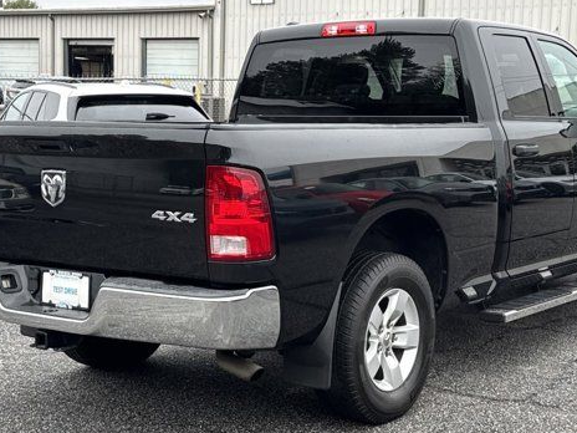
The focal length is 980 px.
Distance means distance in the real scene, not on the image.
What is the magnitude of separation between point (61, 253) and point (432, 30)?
2384 mm

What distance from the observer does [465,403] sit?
471cm

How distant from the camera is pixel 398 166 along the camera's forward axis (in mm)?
4358

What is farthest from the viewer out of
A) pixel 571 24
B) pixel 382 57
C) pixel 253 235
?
pixel 571 24

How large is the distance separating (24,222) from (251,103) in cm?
204

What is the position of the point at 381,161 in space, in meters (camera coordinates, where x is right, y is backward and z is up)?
(0.40, -4.26, 0.24)

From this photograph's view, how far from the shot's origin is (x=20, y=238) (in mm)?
4288

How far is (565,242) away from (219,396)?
2257mm

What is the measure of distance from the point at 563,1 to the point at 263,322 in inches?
960

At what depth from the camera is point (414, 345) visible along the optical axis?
4511 millimetres

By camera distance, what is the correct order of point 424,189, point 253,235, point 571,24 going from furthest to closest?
1. point 571,24
2. point 424,189
3. point 253,235

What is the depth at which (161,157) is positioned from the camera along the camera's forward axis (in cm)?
380

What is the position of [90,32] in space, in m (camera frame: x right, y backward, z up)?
(-7.30, -36.32, 6.75)

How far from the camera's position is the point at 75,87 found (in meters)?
10.5

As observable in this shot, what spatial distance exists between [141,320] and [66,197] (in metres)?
0.65

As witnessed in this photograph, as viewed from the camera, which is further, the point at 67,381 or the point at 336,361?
the point at 67,381

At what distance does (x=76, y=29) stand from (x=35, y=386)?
109 feet

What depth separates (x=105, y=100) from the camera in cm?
1004

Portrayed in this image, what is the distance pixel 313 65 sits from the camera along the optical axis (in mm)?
5661

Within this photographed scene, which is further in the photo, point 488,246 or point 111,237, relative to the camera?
point 488,246

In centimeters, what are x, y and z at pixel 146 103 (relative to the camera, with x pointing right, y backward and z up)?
(-147, -1015, 116)

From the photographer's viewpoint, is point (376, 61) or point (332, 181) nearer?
point (332, 181)

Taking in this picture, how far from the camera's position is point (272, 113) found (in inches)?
228
